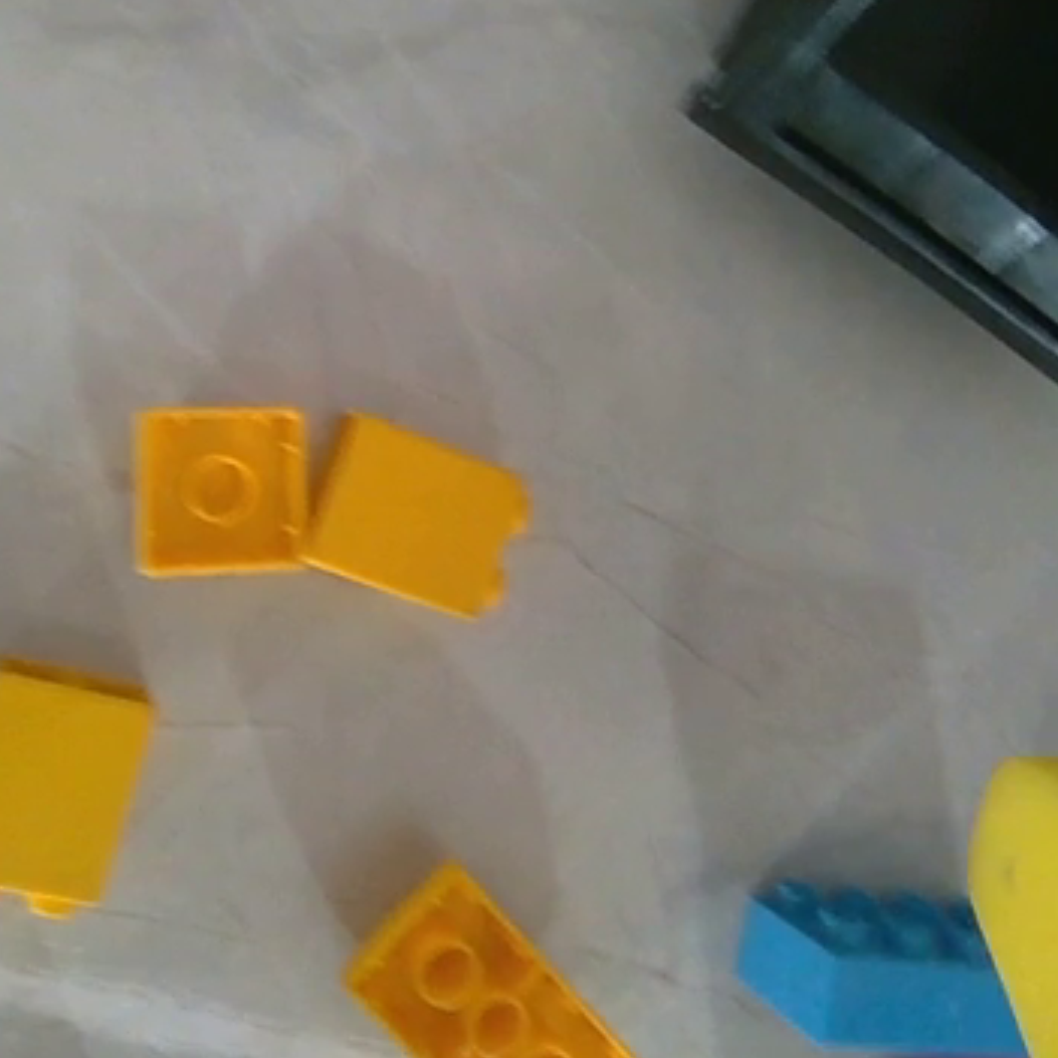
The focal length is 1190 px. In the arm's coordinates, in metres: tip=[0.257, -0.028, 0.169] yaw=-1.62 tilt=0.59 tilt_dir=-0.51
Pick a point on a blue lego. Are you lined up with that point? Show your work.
Blue lego: at (881, 975)
Where the gripper would land: (160, 596)
Offset right in the picture ≈ 0.146 m
Offset up in the picture ≈ -0.081 m
Picture right, in the arm's axes = (cos(yaw), sin(yaw)) = (cos(-1.62), sin(-1.62)) = (-0.049, -0.999)
Picture up, in the arm's axes = (-sin(yaw), cos(yaw)) = (0.999, -0.049)
Move = offset right · picture right + offset up · picture up = 0.146 · (-0.049, -0.999) + (-0.081) · (0.999, -0.049) = (-0.088, -0.142) m
New position = tip + move = (0.257, -0.028) + (-0.088, -0.142) = (0.169, -0.170) m
Distance to move = √((-0.088)² + (-0.142)²) = 0.167 m
Lined up (within 0.02 m)? 0.167 ≥ 0.02, so no
